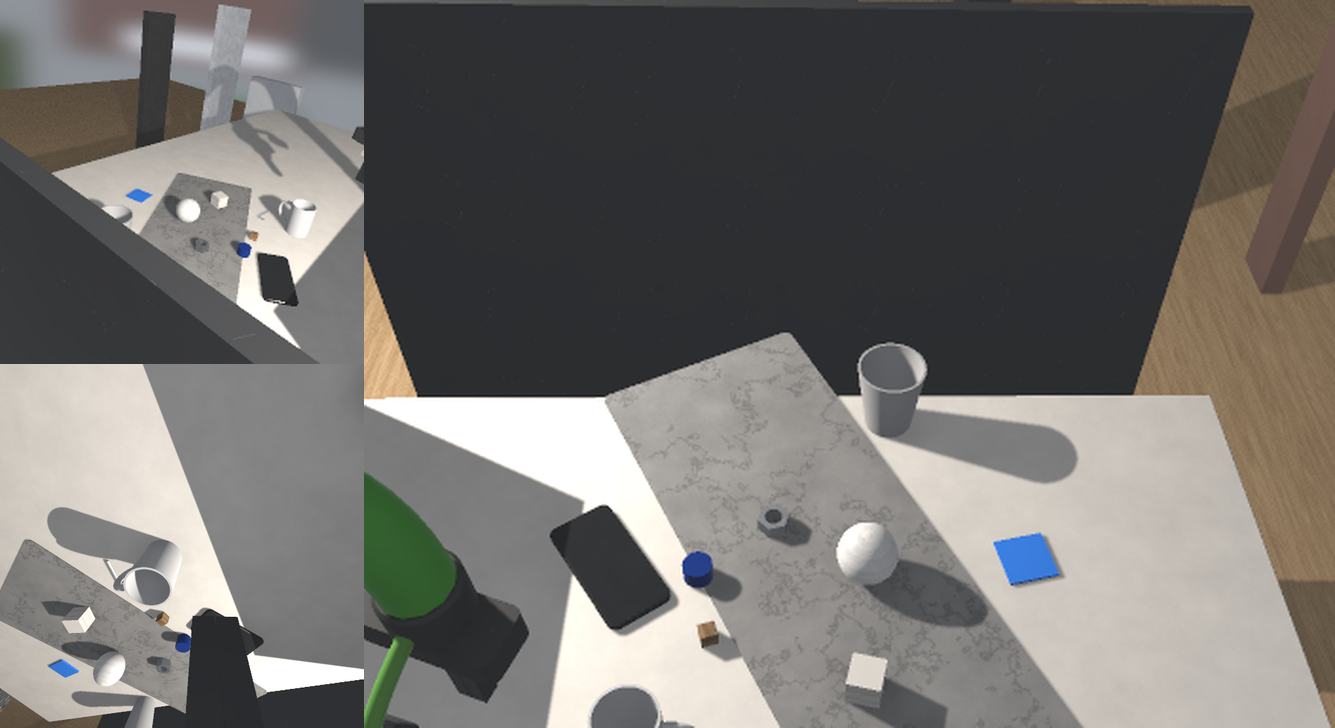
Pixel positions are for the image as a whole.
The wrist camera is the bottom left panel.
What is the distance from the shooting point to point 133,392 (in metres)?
0.225

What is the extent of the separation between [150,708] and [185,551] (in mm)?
505

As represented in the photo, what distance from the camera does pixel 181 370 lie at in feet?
0.681

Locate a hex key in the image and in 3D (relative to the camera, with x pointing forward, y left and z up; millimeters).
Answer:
(112, 570), at (346, 125, -46)

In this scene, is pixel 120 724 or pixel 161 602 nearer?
pixel 161 602

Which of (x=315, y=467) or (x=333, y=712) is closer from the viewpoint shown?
(x=315, y=467)

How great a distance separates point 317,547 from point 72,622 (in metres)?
0.473

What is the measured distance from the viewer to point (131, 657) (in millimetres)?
460

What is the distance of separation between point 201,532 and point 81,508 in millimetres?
198

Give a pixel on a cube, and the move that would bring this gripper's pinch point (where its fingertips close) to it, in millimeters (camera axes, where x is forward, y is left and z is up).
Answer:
(78, 619), offset (264, 218, -96)

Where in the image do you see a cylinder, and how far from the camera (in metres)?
(182,643), 0.378 metres

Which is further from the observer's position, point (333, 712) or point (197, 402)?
point (333, 712)

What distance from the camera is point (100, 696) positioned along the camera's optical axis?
570 mm

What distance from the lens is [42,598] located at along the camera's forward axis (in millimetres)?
408

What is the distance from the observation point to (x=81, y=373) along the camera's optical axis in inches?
8.96

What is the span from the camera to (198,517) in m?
0.280

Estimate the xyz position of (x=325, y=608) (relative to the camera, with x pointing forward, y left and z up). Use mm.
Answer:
(317, -284, -124)

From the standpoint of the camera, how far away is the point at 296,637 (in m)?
0.358

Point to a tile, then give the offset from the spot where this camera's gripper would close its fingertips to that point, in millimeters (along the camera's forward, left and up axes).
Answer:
(63, 668), offset (412, 335, -286)

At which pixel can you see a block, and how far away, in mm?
[162, 619], 364 mm

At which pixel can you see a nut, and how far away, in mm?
(163,663), 432 mm

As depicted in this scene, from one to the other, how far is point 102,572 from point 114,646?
8.54 inches

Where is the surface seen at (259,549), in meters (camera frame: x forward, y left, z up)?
(0.286, -0.134, -0.006)
